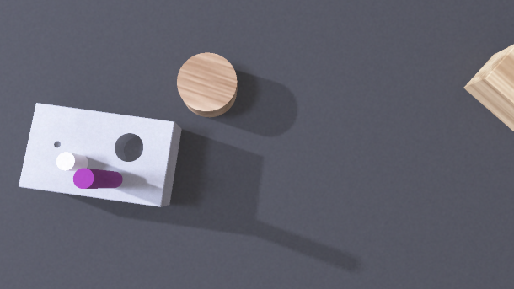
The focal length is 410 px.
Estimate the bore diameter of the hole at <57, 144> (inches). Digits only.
0.2
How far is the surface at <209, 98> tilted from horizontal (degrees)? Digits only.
0
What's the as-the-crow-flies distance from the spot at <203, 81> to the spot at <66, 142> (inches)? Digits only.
4.0
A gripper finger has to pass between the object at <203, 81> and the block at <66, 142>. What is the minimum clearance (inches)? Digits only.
0.6
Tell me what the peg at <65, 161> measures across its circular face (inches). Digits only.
0.4
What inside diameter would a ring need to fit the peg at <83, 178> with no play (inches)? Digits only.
0.4
